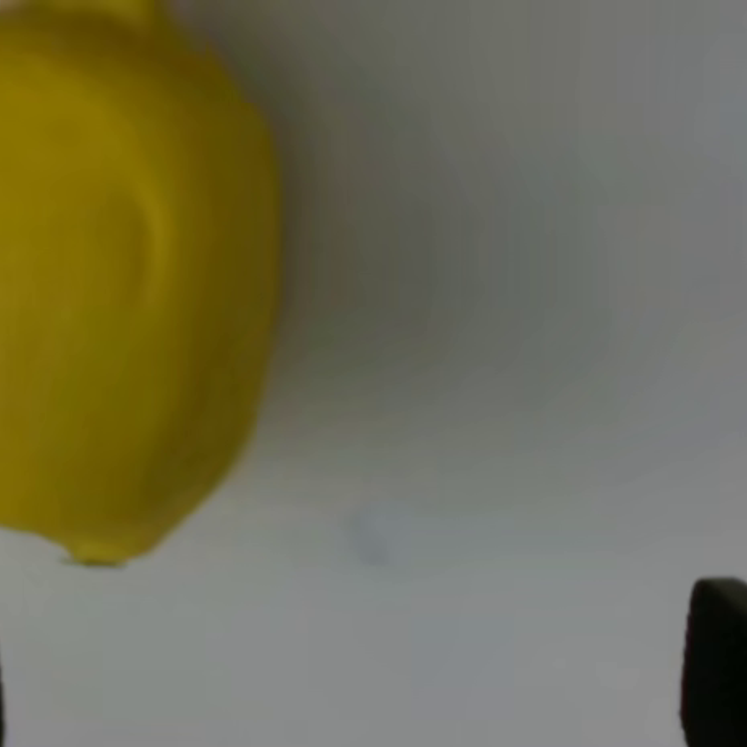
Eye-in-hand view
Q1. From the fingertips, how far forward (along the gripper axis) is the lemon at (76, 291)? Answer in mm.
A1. 27

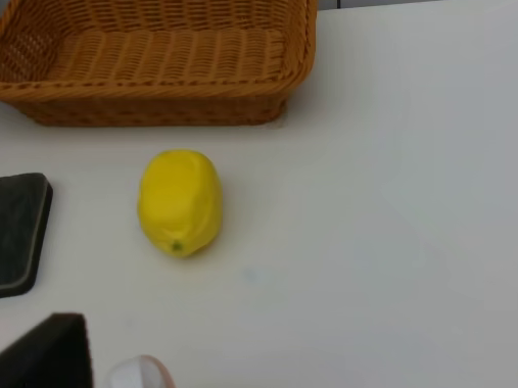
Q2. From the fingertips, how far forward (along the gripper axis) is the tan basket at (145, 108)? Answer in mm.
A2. 402

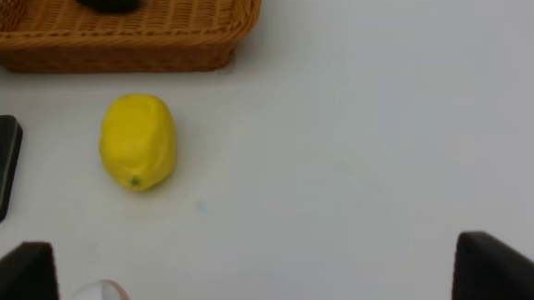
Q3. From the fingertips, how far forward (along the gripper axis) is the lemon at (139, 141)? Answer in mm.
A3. 287

